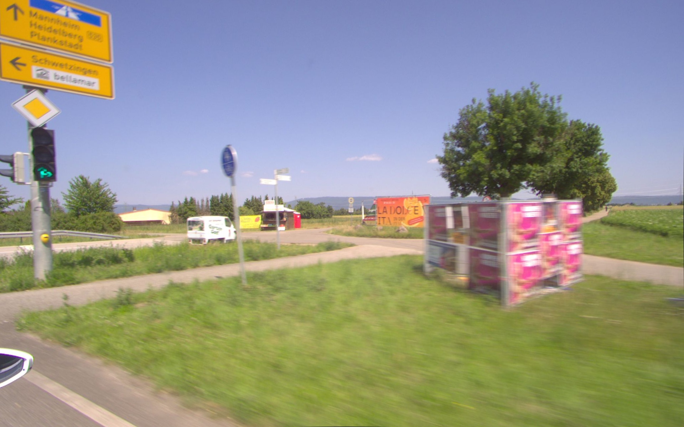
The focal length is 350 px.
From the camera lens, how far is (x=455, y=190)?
35.2 metres

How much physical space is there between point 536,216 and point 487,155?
23.4 m

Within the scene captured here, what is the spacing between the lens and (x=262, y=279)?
7.82 m

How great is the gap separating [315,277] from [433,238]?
316 cm

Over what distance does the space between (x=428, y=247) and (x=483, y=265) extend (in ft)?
8.31

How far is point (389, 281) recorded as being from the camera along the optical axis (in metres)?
7.92

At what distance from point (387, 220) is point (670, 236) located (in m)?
18.1

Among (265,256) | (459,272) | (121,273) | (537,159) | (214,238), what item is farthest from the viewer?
(537,159)

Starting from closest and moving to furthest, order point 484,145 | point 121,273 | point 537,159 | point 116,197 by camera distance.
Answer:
point 121,273 < point 537,159 < point 484,145 < point 116,197

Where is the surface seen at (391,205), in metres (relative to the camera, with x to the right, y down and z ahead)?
(4.25, -1.19, 30.16)

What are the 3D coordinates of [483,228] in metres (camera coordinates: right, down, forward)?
(2.68, 0.15, 6.64)

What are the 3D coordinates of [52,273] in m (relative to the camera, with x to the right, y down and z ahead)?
(-7.31, 1.31, 8.83)

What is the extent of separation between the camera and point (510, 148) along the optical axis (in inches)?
1051

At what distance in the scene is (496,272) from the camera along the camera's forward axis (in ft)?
20.4

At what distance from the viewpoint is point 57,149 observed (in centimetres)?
783

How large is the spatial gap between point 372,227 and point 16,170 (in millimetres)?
23548

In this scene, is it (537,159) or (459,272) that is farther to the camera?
(537,159)

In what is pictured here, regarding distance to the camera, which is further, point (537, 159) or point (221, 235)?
point (537, 159)

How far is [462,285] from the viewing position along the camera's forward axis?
720 centimetres

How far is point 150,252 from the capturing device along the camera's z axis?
46.7 feet

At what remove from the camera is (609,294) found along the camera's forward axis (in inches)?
253

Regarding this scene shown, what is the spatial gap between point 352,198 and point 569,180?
28.8 metres

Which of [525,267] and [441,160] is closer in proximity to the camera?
[525,267]
